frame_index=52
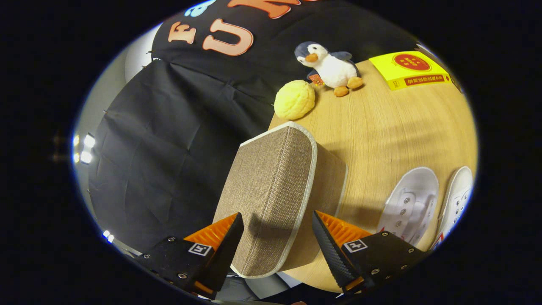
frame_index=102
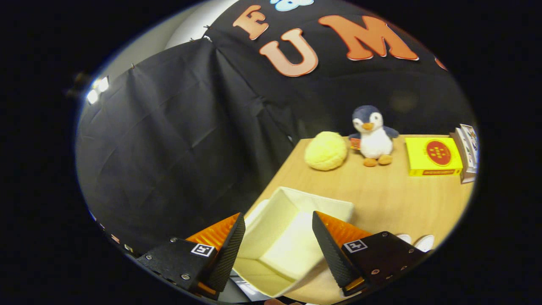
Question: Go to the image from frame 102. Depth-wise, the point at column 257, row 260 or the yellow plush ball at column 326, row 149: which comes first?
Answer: The point at column 257, row 260, I think.

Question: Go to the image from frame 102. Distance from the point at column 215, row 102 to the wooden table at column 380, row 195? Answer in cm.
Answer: roughly 90 cm

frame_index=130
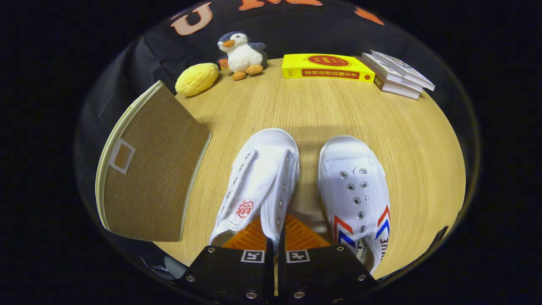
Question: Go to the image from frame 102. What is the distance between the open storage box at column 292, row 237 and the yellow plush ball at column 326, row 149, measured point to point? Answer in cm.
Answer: Just about 35 cm.

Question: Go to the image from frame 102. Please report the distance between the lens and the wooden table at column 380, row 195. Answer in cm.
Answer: Approximately 31 cm.

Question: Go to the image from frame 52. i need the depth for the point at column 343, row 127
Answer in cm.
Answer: Depth: 32 cm.

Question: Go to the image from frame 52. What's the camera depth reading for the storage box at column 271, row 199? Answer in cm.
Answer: Approximately 16 cm.

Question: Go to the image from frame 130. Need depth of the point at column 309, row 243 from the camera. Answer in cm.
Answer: Depth: 8 cm.

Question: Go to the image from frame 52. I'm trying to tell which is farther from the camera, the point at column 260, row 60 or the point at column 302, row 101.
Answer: That would be the point at column 260, row 60.

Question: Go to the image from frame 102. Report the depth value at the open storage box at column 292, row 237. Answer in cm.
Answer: 36 cm from the camera.

